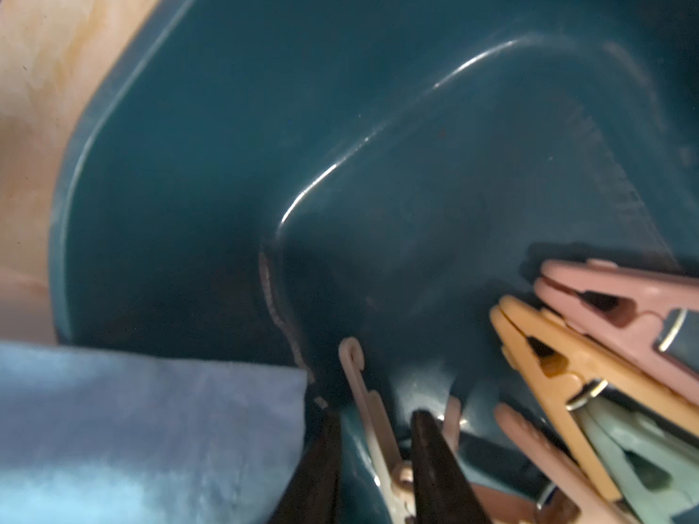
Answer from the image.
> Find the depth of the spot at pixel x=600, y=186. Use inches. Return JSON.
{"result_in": 3.4}
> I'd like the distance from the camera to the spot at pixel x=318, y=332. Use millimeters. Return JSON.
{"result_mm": 125}
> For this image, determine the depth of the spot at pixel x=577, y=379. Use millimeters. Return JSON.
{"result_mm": 82}
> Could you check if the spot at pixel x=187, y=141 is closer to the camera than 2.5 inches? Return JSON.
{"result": false}
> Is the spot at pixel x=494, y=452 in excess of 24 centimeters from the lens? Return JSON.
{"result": false}
